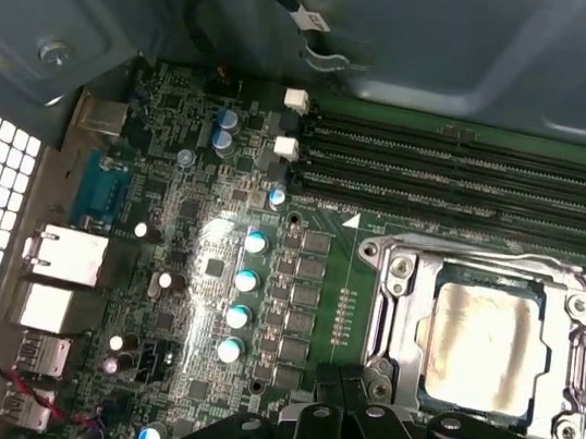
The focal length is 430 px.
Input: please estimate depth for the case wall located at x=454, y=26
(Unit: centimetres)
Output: It's 13.3 centimetres away.
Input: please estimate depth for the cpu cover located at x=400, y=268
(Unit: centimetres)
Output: It's 16.6 centimetres away.
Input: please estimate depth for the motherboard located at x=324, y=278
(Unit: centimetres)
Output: It's 17.0 centimetres away.
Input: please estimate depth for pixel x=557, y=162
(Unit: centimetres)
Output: It's 17.4 centimetres away.
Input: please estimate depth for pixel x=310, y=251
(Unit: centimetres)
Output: It's 17.0 centimetres away.
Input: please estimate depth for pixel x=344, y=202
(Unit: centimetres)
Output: It's 17.4 centimetres away.
